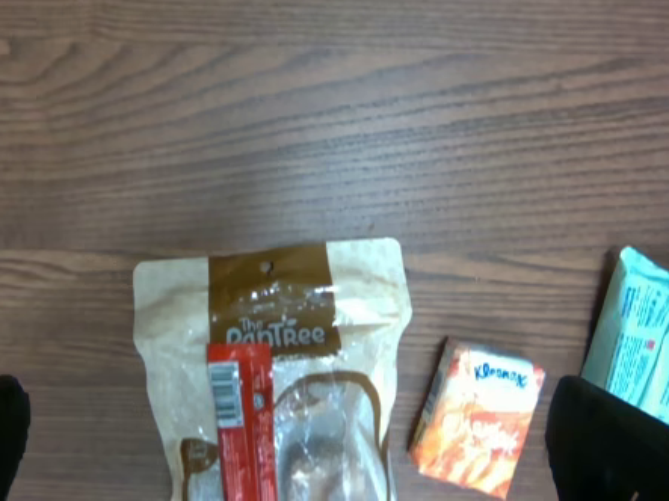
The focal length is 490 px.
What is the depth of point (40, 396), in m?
0.285
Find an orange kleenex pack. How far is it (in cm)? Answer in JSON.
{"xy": [484, 394], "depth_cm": 26.3}
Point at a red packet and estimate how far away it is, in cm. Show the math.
Position in the image: (239, 362)
Edge pixels: (218, 423), (272, 421)
Size in pixels = √((272 − 218)² + (423 − 421)²) = 54 px
True size ≈ 2.8 cm
Depth = focal length × true size / size in pixels = 490 × 2.8 / 54 = 25.4 cm
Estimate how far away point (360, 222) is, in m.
0.289
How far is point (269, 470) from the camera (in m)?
0.250
